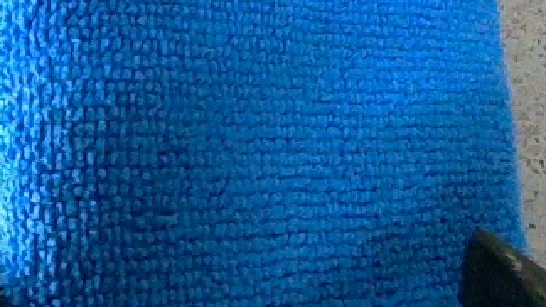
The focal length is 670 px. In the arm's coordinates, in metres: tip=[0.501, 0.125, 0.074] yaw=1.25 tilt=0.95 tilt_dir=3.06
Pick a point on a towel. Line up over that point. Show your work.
Towel: at (248, 150)
Going straight down, the gripper lands at: (233, 257)
Error right in the picture ≈ 0.005 m
Error up in the picture ≈ 0.013 m
Picture right, in the arm's axes = (cos(yaw), sin(yaw)) = (cos(1.25), sin(1.25)) = (0.315, 0.949)
Picture up, in the arm's axes = (-sin(yaw), cos(yaw)) = (-0.949, 0.315)
Move = error right × picture right + error up × picture up = 0.005 × (0.315, 0.949) + 0.013 × (-0.949, 0.315) = (-0.011, 0.009) m
Target = tip + move = (0.501, 0.125) + (-0.011, 0.009) = (0.490, 0.134) m
Distance to move = √((-0.011)² + 0.009²) = 0.014 m
Already lined up (within 0.02 m)? 0.014 < 0.02, so yes
